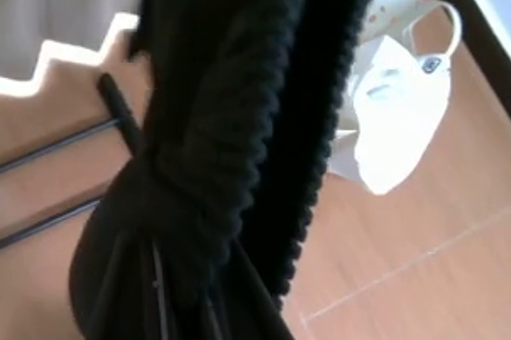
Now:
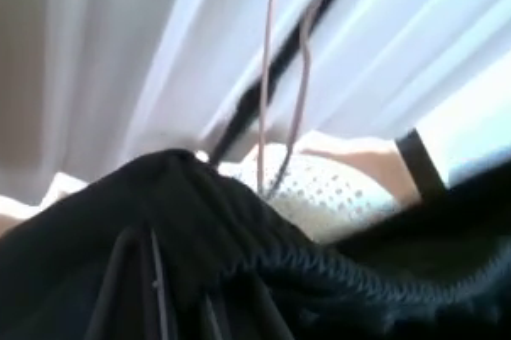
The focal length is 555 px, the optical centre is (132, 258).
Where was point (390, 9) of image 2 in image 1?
out of view
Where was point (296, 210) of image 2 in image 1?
hidden
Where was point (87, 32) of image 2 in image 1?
out of view
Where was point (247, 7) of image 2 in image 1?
out of view
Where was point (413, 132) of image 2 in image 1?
out of view
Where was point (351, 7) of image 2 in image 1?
out of view
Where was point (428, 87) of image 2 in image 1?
out of view
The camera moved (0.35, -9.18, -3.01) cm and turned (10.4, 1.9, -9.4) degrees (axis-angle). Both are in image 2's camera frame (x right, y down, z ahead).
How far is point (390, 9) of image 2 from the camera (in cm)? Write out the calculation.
Same point in image 1: out of view, so can't triangulate
Estimated depth ≈ 107.2 cm
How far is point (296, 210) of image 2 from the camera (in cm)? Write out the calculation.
Same point in image 1: hidden, so can't triangulate
Estimated depth ≈ 146.9 cm
